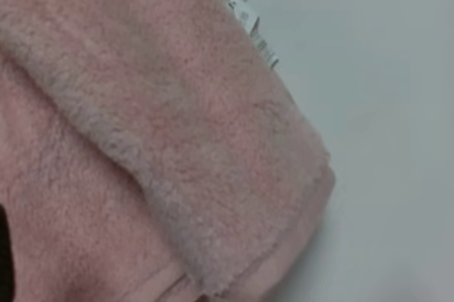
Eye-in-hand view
TCP lateral offset to the towel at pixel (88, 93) = Left 36 mm
Up/down to aim the gripper at the towel (camera frame) = Up
tool tip to the towel along axis = 34 mm
